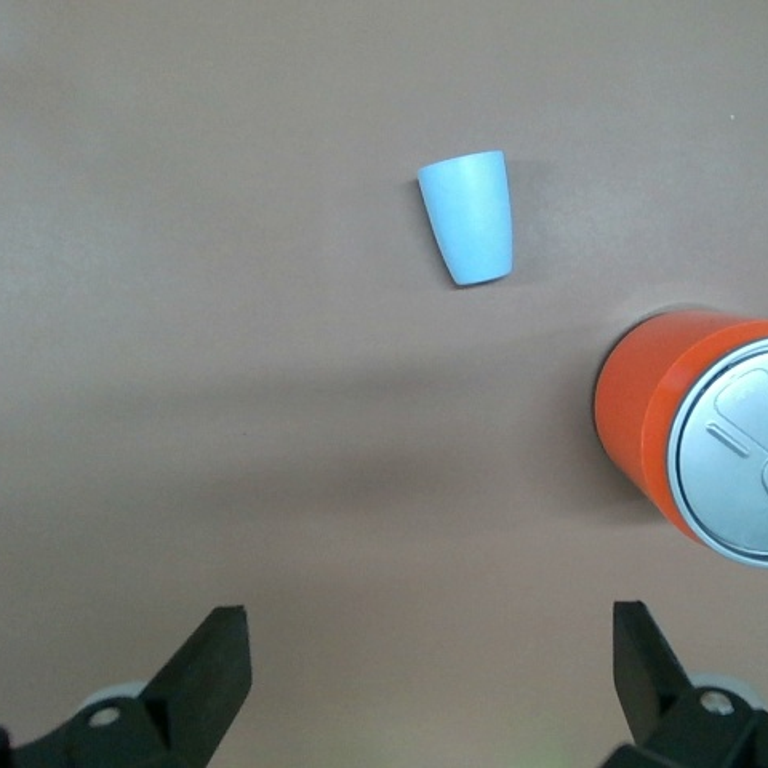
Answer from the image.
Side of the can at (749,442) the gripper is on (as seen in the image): left
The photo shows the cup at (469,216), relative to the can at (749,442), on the left.
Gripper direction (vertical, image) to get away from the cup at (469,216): down.
